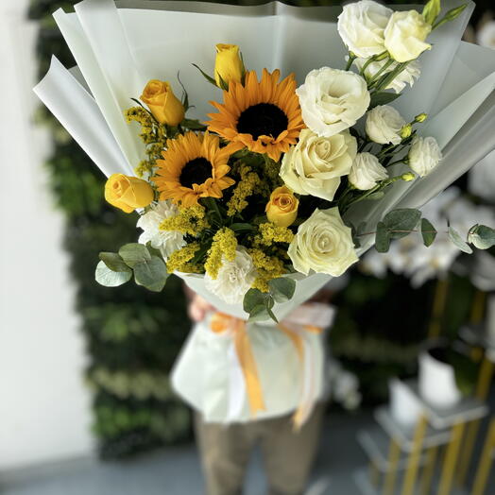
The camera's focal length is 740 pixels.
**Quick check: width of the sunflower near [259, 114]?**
12.0 centimeters

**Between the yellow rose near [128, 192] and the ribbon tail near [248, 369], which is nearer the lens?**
the yellow rose

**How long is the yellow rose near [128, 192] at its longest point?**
6.2 centimeters

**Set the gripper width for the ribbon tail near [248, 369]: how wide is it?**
2.3 centimeters

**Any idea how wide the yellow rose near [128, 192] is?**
4.4 centimeters

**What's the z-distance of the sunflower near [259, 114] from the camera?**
94.7 centimeters

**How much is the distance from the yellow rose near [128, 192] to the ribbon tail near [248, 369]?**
46.4 centimeters

